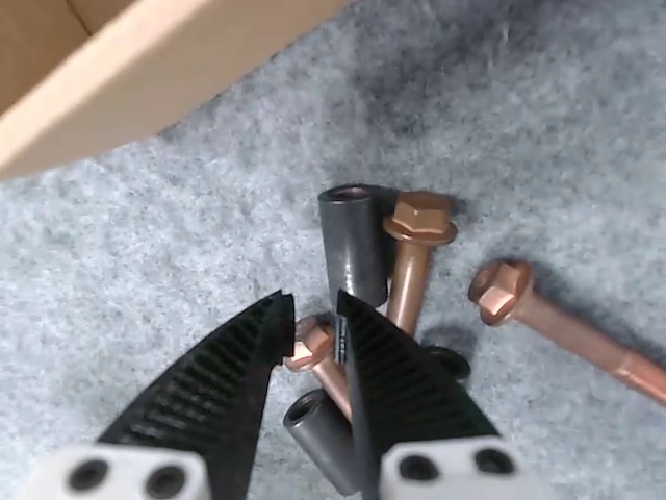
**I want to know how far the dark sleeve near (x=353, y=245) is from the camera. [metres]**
0.126 m

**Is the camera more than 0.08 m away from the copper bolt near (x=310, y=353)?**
yes

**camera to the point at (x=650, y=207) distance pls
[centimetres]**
11.8 cm

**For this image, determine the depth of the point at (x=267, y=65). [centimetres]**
12.2 cm

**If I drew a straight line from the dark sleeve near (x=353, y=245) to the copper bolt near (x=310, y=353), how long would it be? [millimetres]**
36 mm

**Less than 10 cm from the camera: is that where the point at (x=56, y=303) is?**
no

